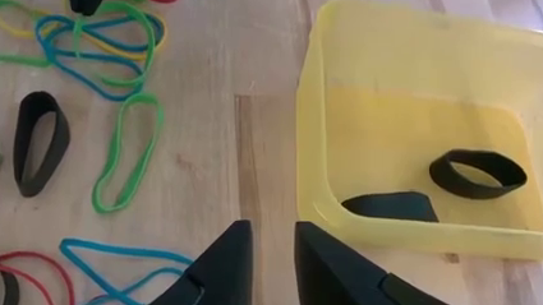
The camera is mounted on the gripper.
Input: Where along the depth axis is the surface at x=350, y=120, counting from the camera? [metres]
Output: 0.279 metres, roughly.
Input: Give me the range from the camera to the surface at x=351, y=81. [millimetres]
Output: Looks like 285 millimetres.
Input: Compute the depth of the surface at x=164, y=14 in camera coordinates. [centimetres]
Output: Depth: 28.4 centimetres.
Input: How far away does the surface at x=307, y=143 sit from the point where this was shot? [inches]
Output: Its depth is about 8.8 inches.
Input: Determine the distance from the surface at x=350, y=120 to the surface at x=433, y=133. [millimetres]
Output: I'd say 59 millimetres.
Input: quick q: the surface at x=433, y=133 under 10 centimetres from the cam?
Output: No.
